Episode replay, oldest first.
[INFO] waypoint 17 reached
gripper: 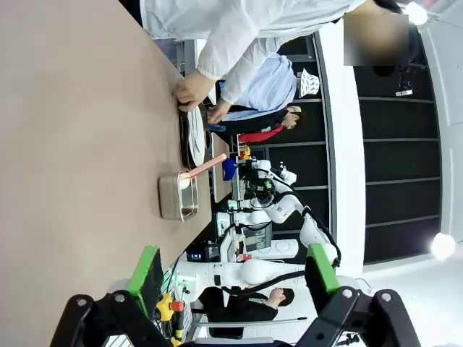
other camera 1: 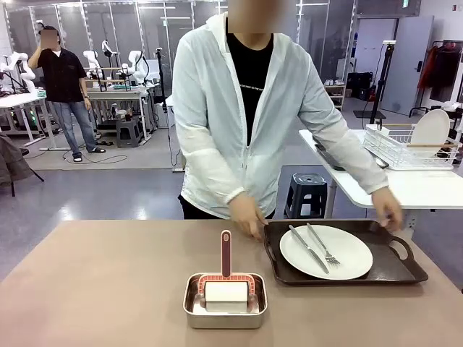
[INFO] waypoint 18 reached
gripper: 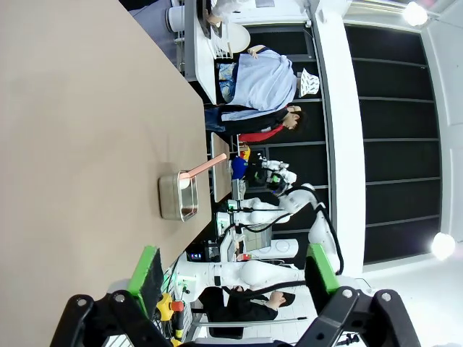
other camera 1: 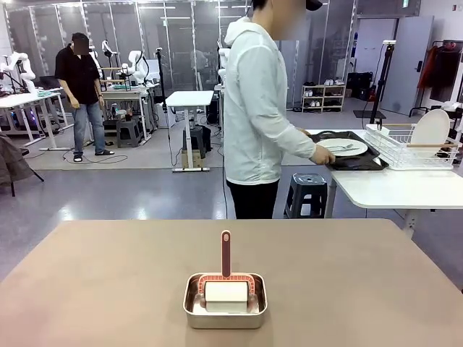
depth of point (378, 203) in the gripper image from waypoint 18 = 4.36 m
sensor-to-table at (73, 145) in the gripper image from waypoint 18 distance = 0.31 m
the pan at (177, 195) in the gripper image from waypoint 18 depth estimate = 0.60 m
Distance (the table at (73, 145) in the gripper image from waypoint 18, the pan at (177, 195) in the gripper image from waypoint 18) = 0.31 m
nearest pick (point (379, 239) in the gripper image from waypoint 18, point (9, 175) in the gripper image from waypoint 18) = Point (9, 175) in the gripper image from waypoint 18
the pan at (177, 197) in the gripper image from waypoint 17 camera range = 0.60 m
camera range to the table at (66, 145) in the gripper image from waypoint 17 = 0.30 m
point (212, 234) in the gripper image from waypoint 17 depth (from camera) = 2.18 m
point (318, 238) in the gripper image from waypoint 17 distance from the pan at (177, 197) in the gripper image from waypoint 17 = 0.87 m
